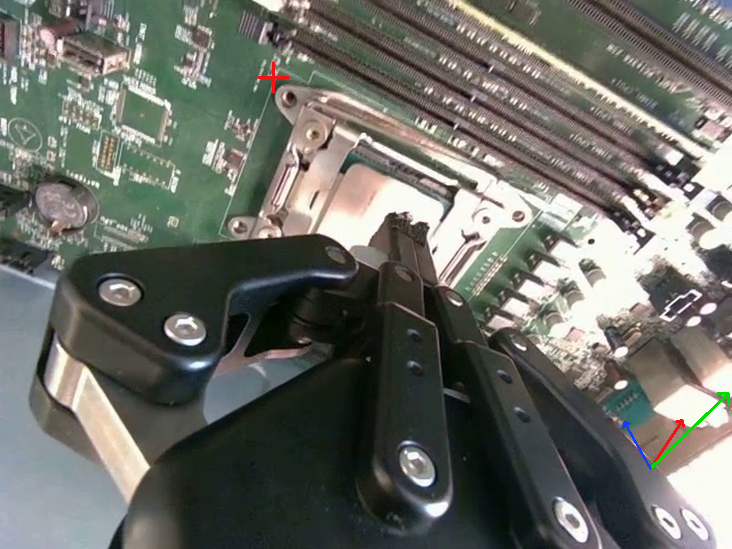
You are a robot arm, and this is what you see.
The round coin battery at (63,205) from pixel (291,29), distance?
4.5 inches
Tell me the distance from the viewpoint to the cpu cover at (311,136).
6.1 inches
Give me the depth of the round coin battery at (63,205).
6.9 inches
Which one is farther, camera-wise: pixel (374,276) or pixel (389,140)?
pixel (389,140)
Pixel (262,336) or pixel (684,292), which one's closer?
pixel (262,336)
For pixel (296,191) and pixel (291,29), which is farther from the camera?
pixel (296,191)
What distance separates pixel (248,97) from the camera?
6.1 inches
